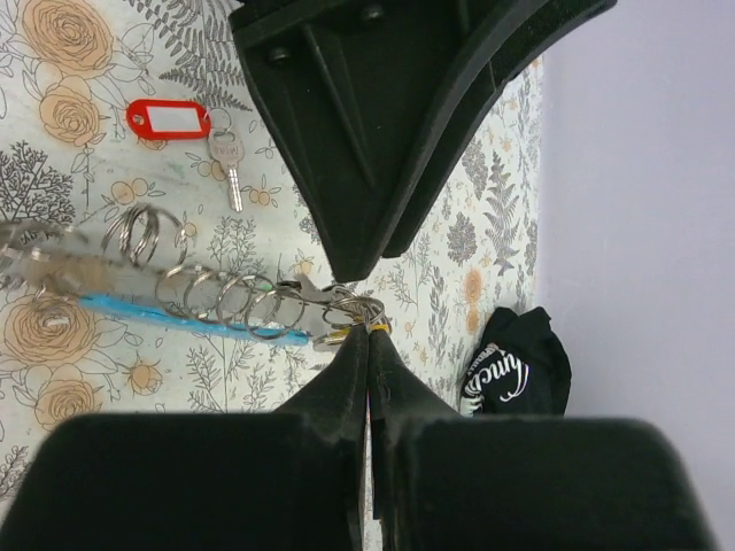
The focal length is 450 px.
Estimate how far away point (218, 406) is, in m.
0.290
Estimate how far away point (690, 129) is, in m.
0.549
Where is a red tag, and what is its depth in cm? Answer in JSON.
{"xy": [154, 119], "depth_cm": 24.9}
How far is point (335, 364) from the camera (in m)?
0.107
